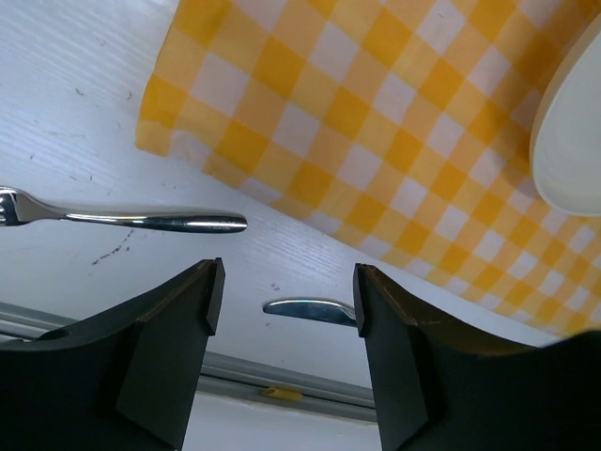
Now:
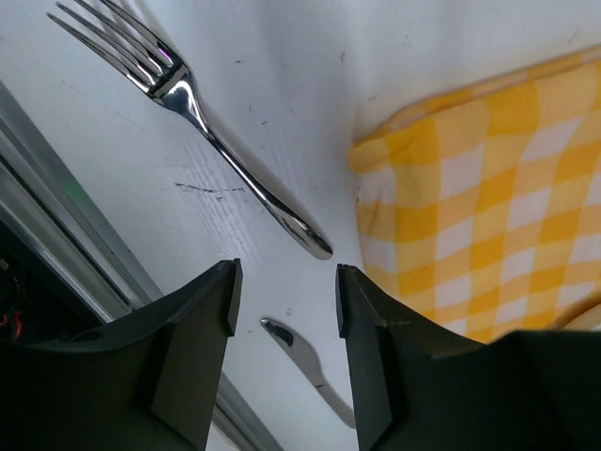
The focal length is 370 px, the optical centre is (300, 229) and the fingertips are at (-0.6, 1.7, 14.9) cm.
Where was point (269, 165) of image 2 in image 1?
[127, 199]
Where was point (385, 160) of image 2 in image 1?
[164, 129]
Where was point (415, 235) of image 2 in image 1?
[254, 156]
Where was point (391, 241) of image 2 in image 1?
[247, 177]
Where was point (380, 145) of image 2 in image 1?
[148, 122]
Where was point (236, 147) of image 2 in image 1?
[95, 208]
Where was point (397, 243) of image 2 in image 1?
[251, 174]
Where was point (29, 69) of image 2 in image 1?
out of view
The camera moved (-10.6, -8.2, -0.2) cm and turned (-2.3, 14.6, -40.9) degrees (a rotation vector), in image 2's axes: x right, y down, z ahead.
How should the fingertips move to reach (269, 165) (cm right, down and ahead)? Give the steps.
In image 1: (127, 199)
Lens distortion: small
Without the rotation = (127, 199) rotated by (2.3, -14.6, 40.9) degrees = (83, 20)
Parallax in x = 83 - 269 = -186 px
Pixels from centre = 83 - 300 = -217 px
Depth = (focal length · move right - pixels from centre · move ahead) / parallax = (370 · (-10.6) - (-217) · (-0.2)) / (-186) = (-3922 - 43.4) / (-186) = -3965.4 / (-186) = 21.3 cm
Right of the camera = (x - centre x) · depth / focal length = (269 - 300) · 21.3 / 370 = -1.8 cm
Down from the camera = (y - centre y) · depth / focal length = (165 - 229) · 21.3 / 370 = -3.7 cm
From the fingertips = (right, down, depth) - fingertips = (-1.8, -3.7, 21.3) - (-0.6, 1.7, 14.9) = (-1.2, -5.4, 6.4) cm
Between the fingers? no
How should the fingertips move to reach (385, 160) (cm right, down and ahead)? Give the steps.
In image 1: (164, 129)
Lens distortion: small
Without the rotation = (164, 129) rotated by (2.3, -14.6, 40.9) degrees = (172, -5)
Parallax in x = 172 - 385 = -213 px
Pixels from centre = 172 - 300 = -128 px
Depth = (focal length · move right - pixels from centre · move ahead) / parallax = (370 · (-10.6) - (-128) · (-0.2)) / (-213) = (-3922 - 25.6) / (-213) = -3947.6 / (-213) = 18.5 cm
Right of the camera = (x - centre x) · depth / focal length = (385 - 300) · 18.5 / 370 = 4.2 cm
Down from the camera = (y - centre y) · depth / focal length = (160 - 229) · 18.5 / 370 = -3.5 cm
From the fingertips = (right, down, depth) - fingertips = (4.2, -3.5, 18.5) - (-0.6, 1.7, 14.9) = (4.8, -5.2, 3.6) cm
Between the fingers? no
